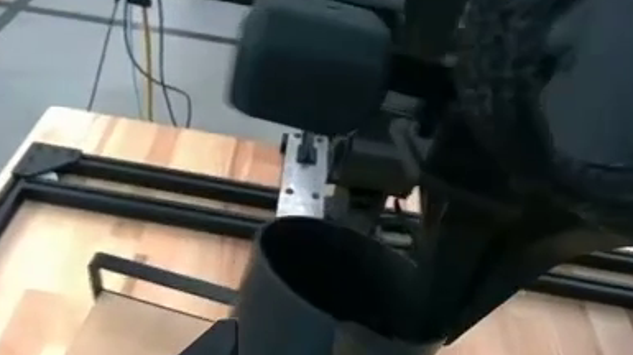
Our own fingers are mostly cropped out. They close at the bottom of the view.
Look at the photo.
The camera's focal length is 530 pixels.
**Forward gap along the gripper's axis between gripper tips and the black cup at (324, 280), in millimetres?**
99

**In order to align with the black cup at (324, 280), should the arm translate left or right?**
right

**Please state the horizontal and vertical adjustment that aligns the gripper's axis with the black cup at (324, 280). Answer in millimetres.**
23 to the right / 29 down

